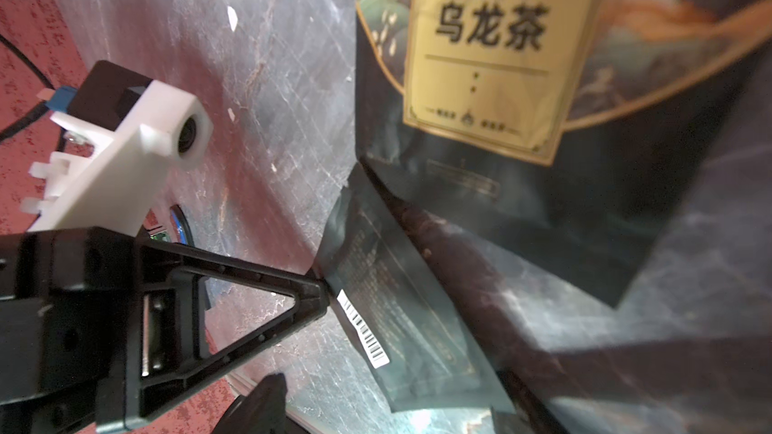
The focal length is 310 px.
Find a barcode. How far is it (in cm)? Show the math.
Pixel: (379, 359)
Edge pixels: (339, 292), (382, 365)
Size in the image = √((382 - 339)² + (365 - 292)²) = 85 px
Actual size ≈ 3.7 cm
Depth = focal length · actual size / size in the image = 310 · 3.7 / 85 = 13.5 cm
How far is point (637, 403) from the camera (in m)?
0.070
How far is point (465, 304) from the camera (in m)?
0.096
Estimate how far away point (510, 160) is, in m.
0.067
